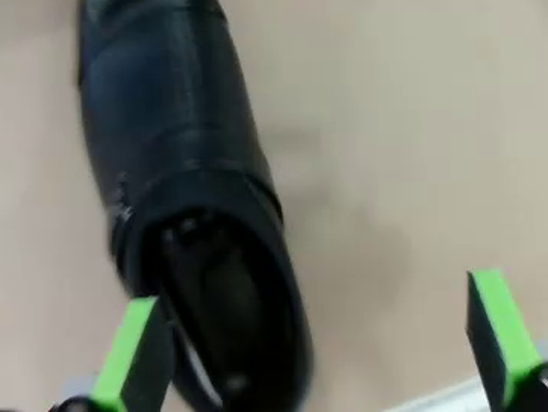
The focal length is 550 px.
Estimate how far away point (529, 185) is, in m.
0.335
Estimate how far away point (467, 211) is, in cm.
32.8
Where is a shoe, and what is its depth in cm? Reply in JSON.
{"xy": [179, 164], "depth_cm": 22.1}
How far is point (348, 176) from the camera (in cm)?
31.9
